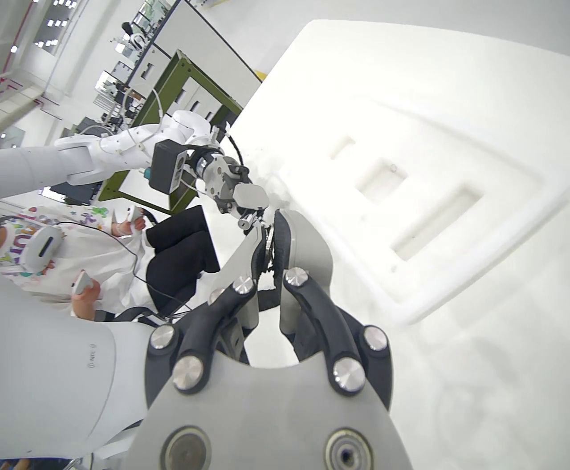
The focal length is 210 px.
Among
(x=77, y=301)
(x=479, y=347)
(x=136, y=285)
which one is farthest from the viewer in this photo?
(x=136, y=285)

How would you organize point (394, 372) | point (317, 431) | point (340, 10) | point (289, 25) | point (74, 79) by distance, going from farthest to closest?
point (74, 79) → point (289, 25) → point (340, 10) → point (394, 372) → point (317, 431)

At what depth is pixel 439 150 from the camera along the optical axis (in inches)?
9.15

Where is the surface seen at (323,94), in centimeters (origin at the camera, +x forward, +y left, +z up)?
(43.5, -9.6, 28.0)

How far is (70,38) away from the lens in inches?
162.57

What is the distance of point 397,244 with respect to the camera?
237 millimetres

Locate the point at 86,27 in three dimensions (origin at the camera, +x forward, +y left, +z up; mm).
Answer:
(4137, 4231, 4441)

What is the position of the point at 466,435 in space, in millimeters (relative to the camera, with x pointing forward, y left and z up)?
(171, -179, -196)

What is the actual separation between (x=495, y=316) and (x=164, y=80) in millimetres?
1259

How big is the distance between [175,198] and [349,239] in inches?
43.48

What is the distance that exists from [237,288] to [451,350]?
0.811ft

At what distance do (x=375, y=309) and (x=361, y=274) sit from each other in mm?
56

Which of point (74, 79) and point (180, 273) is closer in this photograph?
point (180, 273)

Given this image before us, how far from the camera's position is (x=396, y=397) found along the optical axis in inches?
8.67

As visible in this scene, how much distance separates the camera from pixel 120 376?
1.110ft

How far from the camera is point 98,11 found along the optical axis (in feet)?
13.366

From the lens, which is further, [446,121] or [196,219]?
[196,219]

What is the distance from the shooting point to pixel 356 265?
0.255 meters

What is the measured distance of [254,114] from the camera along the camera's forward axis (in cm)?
60.3

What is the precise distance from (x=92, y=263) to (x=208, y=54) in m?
1.561

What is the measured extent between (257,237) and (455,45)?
1.375 ft

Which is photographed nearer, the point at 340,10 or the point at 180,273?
the point at 180,273

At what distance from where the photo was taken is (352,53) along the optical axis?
415 mm
